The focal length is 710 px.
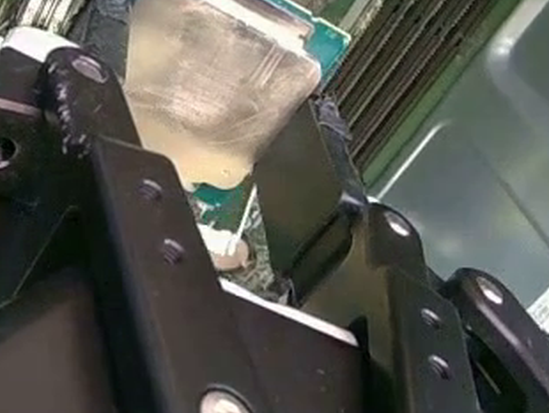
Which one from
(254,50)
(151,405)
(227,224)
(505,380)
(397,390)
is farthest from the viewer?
(227,224)

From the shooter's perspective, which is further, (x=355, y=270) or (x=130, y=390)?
(x=355, y=270)

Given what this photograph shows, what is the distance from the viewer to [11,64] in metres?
0.11

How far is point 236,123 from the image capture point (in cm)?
15.0

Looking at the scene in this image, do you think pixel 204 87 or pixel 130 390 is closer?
pixel 130 390

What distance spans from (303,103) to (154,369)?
95 mm

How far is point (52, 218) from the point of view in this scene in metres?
0.09

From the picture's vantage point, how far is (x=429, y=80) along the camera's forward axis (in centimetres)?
28.7

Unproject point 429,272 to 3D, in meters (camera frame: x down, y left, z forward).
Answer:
(0.011, -0.026, 0.127)

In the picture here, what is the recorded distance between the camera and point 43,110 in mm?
101

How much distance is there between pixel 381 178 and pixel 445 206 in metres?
0.04

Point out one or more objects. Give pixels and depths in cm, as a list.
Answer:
- cpu [206,59]: 14.0 cm

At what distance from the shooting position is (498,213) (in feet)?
0.86

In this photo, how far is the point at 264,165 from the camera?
6.22 inches

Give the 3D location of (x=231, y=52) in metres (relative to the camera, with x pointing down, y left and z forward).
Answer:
(-0.031, 0.009, 0.141)

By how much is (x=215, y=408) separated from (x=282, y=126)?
9.6cm

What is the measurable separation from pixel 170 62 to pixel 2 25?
13.3cm

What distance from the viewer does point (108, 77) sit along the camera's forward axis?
10.9 cm
